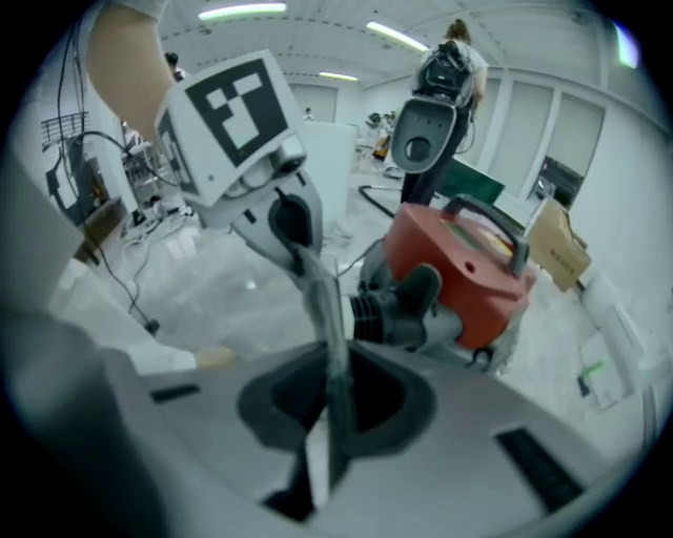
Question: What depth does the camera see pixel (367, 173) at?
Options: 127.6 cm | 233.0 cm
Answer: 233.0 cm

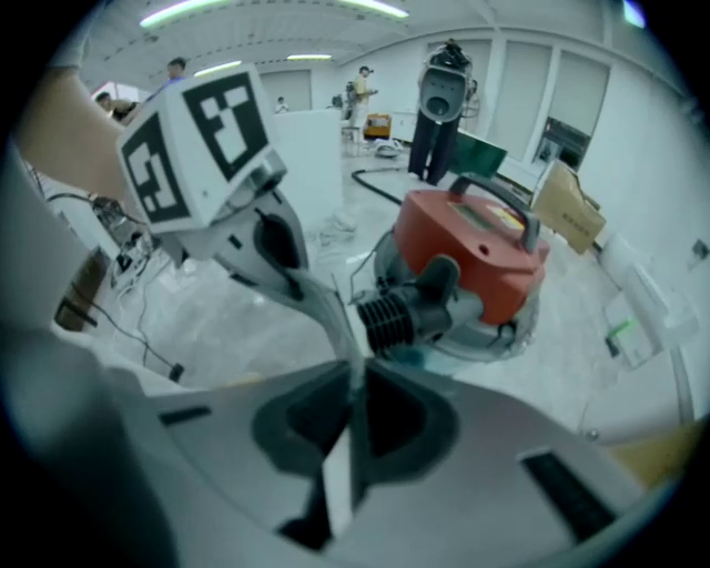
Question: What depth does the camera see pixel (314, 378) at?
Options: 4.3 cm | 7.5 cm
Answer: 7.5 cm

